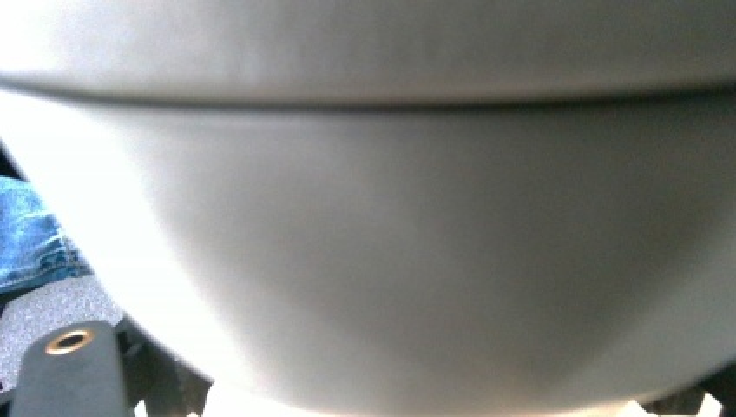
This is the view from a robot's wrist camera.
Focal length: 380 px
Prompt: Distance of the surface at (54, 271) from camera < 60 centimeters? Return JSON.
Response: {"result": true}

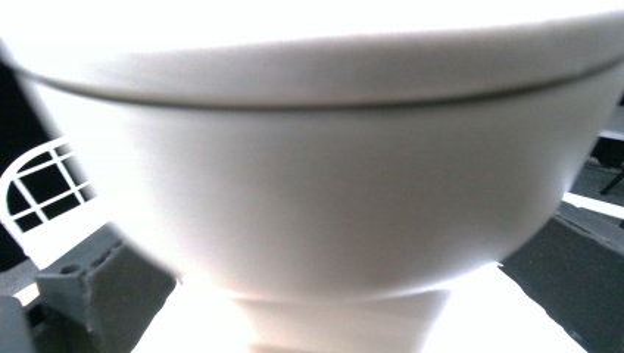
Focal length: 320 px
Prompt: Distance of the surface at (87, 224) from camera < 50 centimeters? Return JSON.
Response: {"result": true}

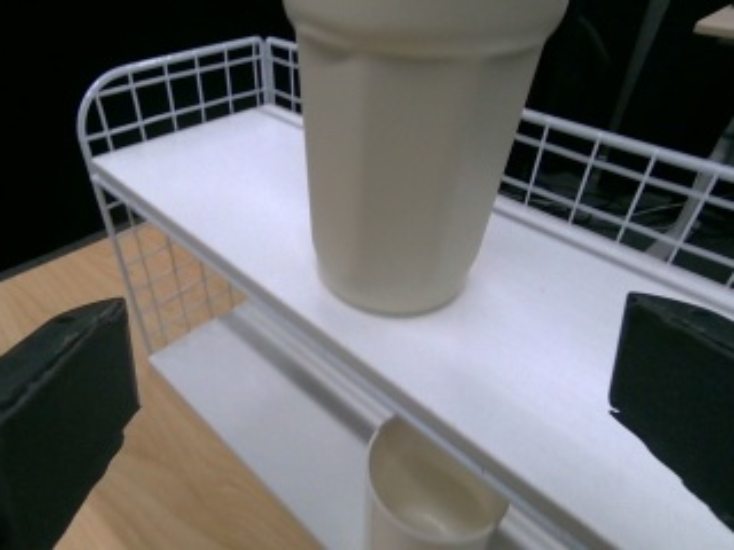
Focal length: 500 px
Prompt: Distance of the small open cream cup @ (427, 500) from camera < 60 centimeters? Return JSON.
Response: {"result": true}

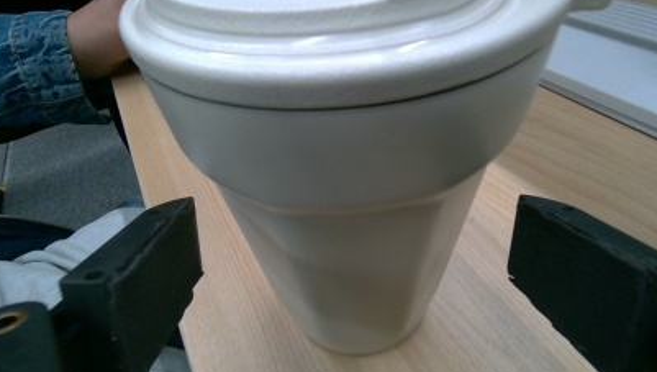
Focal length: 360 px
Prompt: Distance of the smooth white tapered cup @ (361, 192) from camera < 3 centimeters? Return JSON.
Response: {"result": false}

